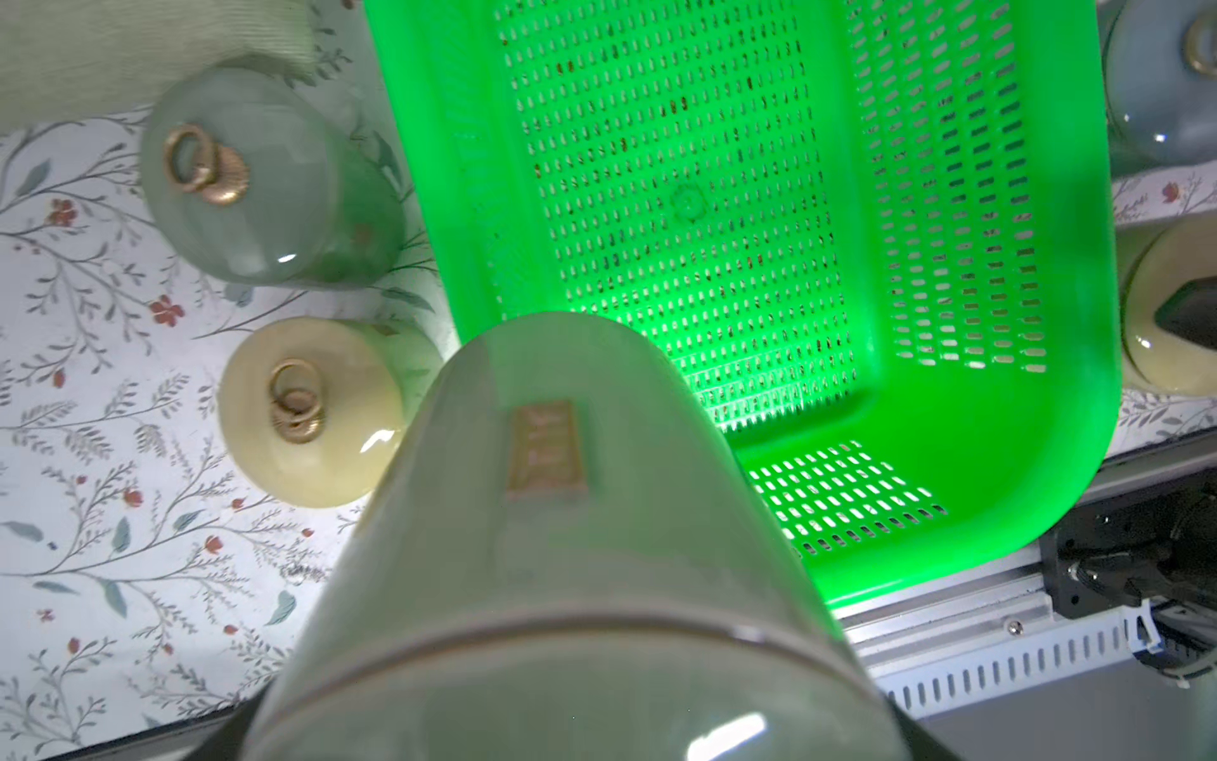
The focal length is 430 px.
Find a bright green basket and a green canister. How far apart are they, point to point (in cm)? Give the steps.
Bright green basket: pixel (809, 186), depth: about 25.6 cm
Green canister: pixel (272, 204), depth: about 16.8 cm
Gap across the image: about 26.2 cm
Depth gap = 25.6 - 16.8 = 8.8 cm
Straight-line distance = sqrt(gap across the image^2 + depth gap^2) = sqrt(26.2^2 + 8.8^2) = 27.6 cm
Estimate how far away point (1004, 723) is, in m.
0.31
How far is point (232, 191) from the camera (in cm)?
16.3
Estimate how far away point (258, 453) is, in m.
0.18
